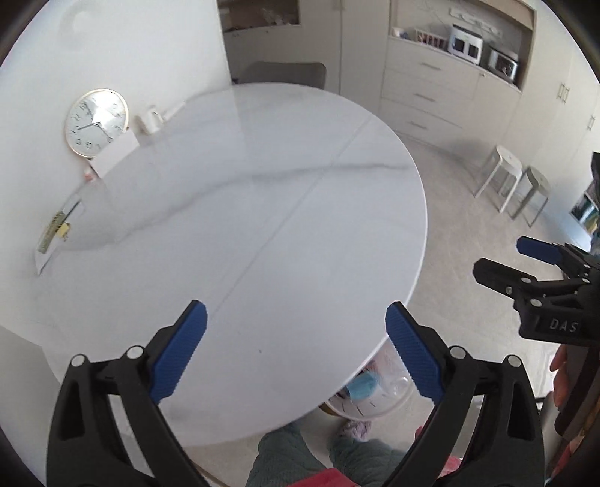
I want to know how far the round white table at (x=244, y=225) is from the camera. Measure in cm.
approx. 39.5 centimeters
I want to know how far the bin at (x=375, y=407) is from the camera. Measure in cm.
approx. 49.3 centimeters
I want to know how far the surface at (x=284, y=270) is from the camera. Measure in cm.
approx. 34.3 centimeters
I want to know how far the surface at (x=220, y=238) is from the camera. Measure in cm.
approx. 38.2 centimeters
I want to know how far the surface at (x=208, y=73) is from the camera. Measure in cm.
approx. 82.2 centimeters
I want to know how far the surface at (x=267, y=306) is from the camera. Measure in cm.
approx. 31.4 centimeters
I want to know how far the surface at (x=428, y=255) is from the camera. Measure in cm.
approx. 114.4 centimeters
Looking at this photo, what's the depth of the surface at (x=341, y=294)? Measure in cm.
approx. 31.8 centimeters
